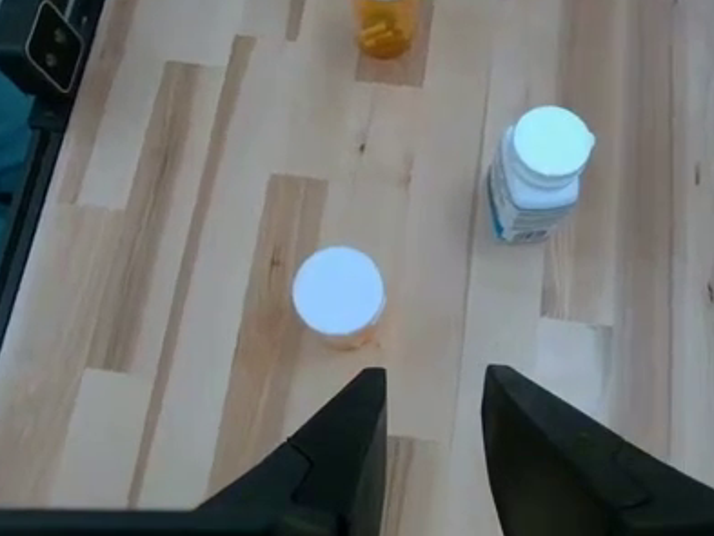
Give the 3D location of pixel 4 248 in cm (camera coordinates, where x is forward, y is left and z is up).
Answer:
(38.0, 22.3, 1.2)

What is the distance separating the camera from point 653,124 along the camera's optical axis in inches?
15.13

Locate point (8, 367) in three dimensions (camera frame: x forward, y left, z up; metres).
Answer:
(0.359, 0.210, -0.060)

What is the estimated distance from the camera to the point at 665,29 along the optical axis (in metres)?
0.41

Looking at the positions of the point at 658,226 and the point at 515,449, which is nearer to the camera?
the point at 515,449

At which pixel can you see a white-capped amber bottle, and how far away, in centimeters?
(338, 298), 29.1 centimeters

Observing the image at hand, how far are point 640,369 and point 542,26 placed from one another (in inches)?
9.52

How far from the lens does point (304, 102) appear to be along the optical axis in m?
0.40

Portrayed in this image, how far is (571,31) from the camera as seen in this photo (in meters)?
0.41

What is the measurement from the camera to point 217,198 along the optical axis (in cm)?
38.5

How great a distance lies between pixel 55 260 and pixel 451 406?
0.26 meters

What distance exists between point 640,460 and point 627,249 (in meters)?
0.32

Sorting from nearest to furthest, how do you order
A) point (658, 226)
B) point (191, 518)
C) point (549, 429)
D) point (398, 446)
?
point (191, 518), point (549, 429), point (398, 446), point (658, 226)

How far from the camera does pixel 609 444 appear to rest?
7.1 centimetres

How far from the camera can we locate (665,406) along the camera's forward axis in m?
0.33

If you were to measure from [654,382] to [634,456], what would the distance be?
30.6 cm

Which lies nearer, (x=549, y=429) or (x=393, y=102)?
(x=549, y=429)

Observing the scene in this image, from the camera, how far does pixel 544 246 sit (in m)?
0.36
